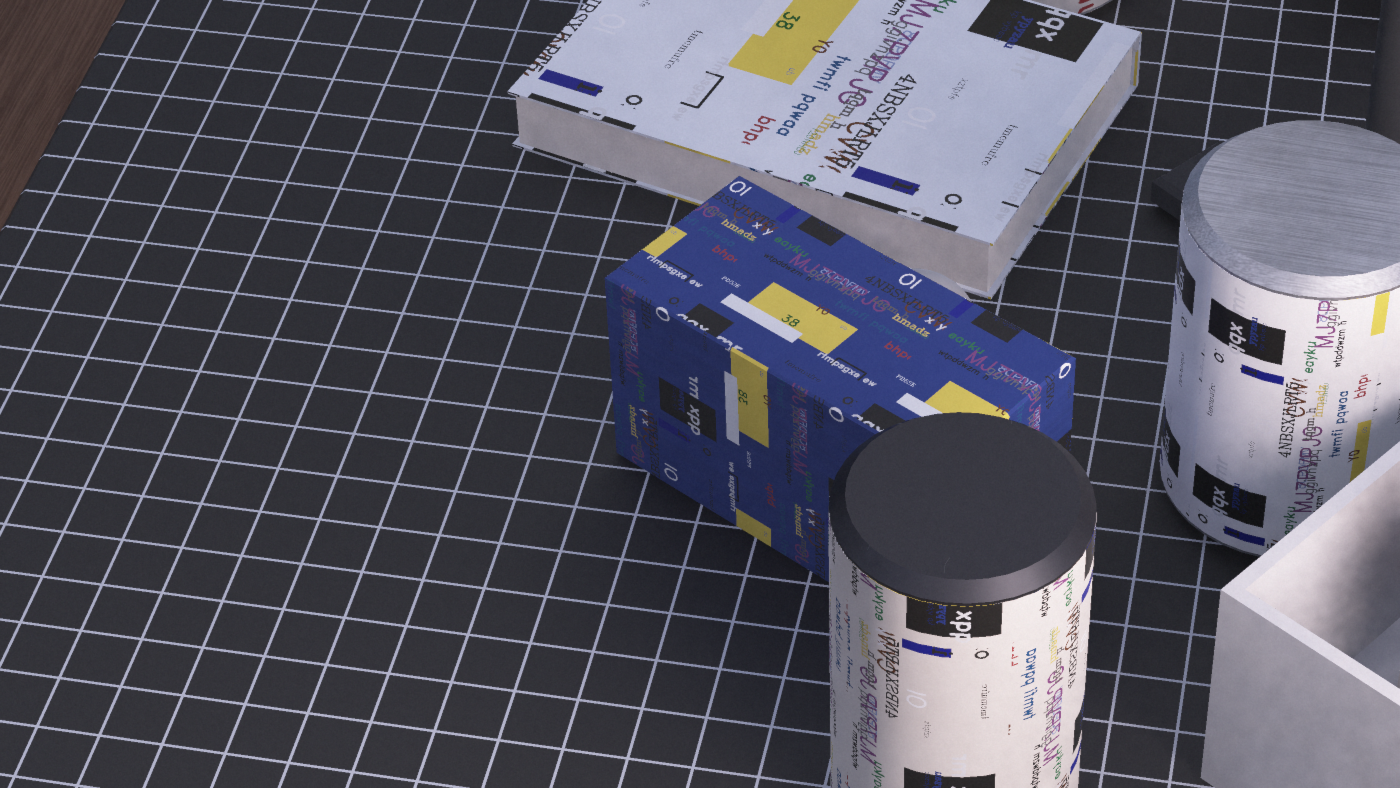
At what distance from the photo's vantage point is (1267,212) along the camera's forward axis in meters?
0.933

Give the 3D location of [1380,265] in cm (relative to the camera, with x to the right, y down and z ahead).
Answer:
(18.2, -3.4, 91.6)

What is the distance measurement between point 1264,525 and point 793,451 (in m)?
0.137

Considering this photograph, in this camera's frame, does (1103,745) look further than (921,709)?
Yes

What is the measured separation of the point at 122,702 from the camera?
96.4 cm

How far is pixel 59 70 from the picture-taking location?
2541mm

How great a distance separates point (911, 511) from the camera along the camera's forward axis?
83.8cm

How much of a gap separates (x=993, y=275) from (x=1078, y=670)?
23.7cm

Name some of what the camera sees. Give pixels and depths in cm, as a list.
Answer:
- box (798, 362): 95.1 cm

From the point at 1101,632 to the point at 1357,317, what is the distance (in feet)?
0.395

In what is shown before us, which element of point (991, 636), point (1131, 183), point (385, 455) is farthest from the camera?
point (1131, 183)

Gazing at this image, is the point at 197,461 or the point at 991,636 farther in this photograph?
the point at 197,461

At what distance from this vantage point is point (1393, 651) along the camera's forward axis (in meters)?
0.959

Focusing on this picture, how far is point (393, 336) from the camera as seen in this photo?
107.1cm

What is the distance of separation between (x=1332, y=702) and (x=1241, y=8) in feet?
1.229

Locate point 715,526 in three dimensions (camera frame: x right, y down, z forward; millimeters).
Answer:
(5, 39, 1007)

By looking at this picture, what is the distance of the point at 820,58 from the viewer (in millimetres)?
1128

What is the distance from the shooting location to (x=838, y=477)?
2.794ft
